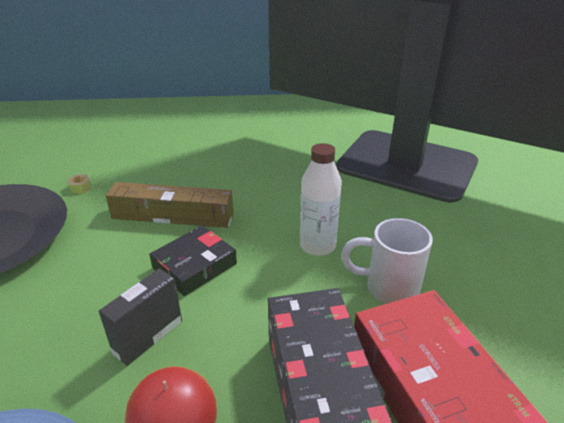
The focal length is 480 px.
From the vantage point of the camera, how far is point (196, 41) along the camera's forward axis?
103.8 cm

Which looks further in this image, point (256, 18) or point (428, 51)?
point (256, 18)

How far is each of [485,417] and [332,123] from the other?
0.68m

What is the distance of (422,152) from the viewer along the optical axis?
0.81m

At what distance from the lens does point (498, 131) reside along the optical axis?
0.75 meters

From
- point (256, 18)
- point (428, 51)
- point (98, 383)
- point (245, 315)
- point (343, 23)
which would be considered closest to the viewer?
point (98, 383)

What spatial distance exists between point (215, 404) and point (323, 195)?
283mm

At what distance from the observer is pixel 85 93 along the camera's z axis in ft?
3.58

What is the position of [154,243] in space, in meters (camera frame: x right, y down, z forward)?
(-0.182, 0.046, 0.691)

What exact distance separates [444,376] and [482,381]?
3.4cm

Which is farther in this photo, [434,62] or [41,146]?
[41,146]

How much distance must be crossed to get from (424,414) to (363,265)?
0.25 meters

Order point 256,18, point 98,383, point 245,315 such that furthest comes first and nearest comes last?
point 256,18, point 245,315, point 98,383

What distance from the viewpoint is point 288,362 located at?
44.4cm

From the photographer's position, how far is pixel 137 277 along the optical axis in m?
0.64

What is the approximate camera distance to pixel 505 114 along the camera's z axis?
0.73 metres

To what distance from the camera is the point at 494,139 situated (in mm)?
942

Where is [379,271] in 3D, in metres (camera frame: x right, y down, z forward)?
(0.117, 0.072, 0.580)

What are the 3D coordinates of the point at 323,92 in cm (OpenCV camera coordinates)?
(7.5, -21.3, 86.6)

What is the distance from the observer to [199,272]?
608 millimetres

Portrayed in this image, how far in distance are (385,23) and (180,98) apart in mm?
529

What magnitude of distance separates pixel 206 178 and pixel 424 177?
1.208 ft

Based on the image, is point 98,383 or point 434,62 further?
point 434,62
